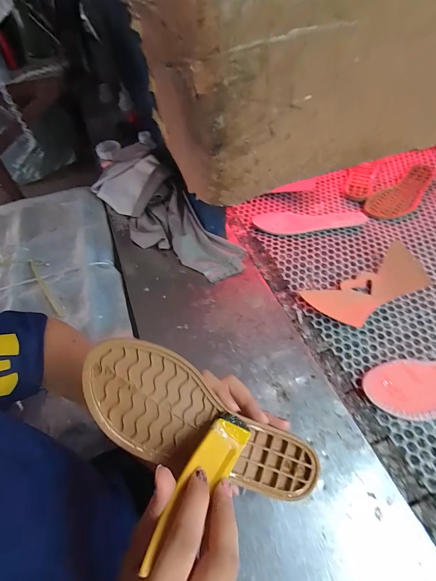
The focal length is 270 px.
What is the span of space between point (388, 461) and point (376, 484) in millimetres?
50

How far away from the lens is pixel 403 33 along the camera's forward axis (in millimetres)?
365

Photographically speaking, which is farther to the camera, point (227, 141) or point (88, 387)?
point (227, 141)

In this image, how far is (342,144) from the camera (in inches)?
18.13

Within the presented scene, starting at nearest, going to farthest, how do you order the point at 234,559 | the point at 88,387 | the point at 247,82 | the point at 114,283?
1. the point at 234,559
2. the point at 88,387
3. the point at 247,82
4. the point at 114,283

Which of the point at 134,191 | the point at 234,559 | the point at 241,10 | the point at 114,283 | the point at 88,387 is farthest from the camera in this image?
the point at 134,191

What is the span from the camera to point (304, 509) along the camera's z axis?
314 mm

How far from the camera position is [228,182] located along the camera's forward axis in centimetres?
43.1

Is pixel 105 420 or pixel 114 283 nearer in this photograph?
pixel 105 420

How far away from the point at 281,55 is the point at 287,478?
45.8 centimetres

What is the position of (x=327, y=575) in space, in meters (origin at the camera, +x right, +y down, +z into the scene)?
(0.106, 0.285, 0.284)

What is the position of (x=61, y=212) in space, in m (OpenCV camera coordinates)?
(-0.381, -0.188, 0.618)

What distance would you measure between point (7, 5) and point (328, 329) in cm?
92.1

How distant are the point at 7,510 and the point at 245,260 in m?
0.448

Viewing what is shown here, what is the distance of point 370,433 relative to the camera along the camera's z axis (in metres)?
0.392

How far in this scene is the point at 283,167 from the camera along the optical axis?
1.471ft

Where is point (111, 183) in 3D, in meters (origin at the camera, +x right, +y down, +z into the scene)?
(-0.256, -0.253, 0.619)

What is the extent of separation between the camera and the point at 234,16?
0.284 metres

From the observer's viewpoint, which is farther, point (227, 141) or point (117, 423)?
point (227, 141)

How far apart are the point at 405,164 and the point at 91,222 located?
2.574ft

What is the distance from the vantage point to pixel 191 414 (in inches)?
9.68

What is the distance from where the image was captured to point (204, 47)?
29.8 cm

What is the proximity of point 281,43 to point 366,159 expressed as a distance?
0.850 feet
